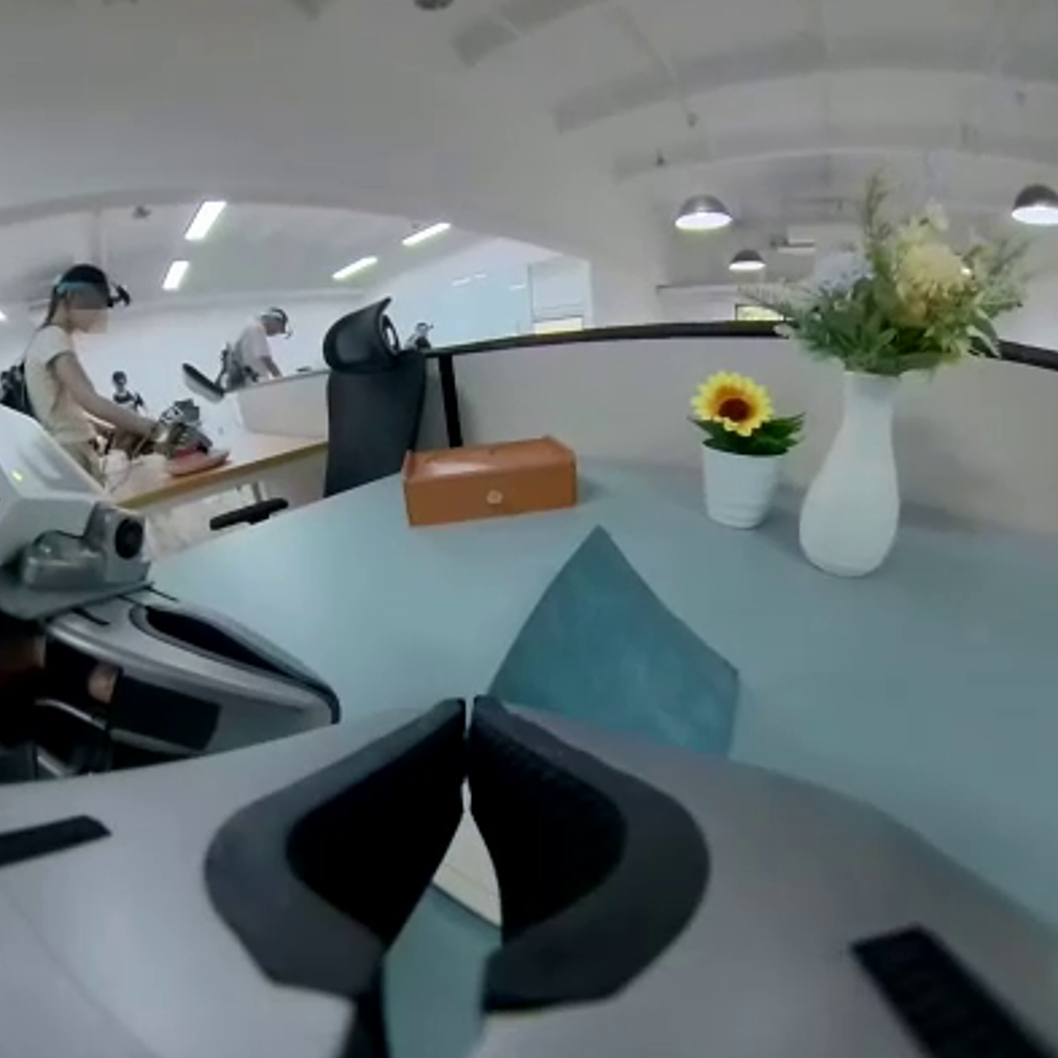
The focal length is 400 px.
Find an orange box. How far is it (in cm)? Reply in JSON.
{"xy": [520, 475], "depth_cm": 55.1}
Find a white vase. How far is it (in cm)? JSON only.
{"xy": [736, 480], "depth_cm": 43.6}
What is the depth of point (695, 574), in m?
0.377
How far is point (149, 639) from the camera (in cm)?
11.7
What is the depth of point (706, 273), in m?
4.846
